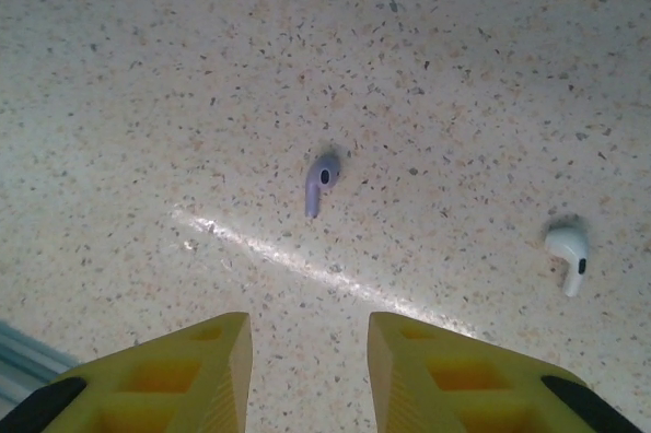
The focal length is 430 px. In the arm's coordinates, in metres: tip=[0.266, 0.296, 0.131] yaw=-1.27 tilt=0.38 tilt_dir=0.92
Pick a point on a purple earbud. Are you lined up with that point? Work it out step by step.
Purple earbud: at (324, 173)
Where the gripper would land: (363, 208)
Gap right in the image ≈ -0.016 m
Gap up in the image ≈ 0.019 m
Image right, in the arm's axes = (cos(yaw), sin(yaw)) = (cos(-1.27), sin(-1.27)) = (0.296, -0.955)
Image up, in the arm's axes = (-sin(yaw), cos(yaw)) = (0.955, 0.296)
Move = gap right * image right + gap up * image up = -0.016 * (0.296, -0.955) + 0.019 * (0.955, 0.296) = (0.013, 0.021) m
New position = tip + move = (0.266, 0.296) + (0.013, 0.021) = (0.279, 0.317) m
Distance to move = sqrt(0.013^2 + 0.021^2) = 0.025 m
Lined up (within 0.02 m)? 0.025 >= 0.02, so no
